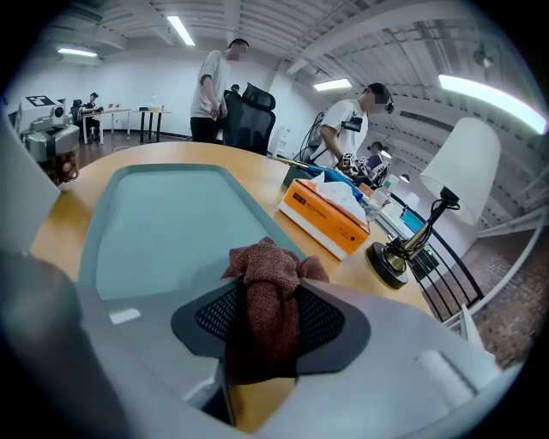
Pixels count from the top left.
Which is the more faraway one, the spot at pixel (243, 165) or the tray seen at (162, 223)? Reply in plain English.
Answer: I think the spot at pixel (243, 165).
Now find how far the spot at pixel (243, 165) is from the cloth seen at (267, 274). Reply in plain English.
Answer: That's roughly 40.5 cm.
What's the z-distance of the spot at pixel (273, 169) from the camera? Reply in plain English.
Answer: Estimated at 50.9 cm.
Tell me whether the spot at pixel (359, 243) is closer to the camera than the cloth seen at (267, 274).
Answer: No
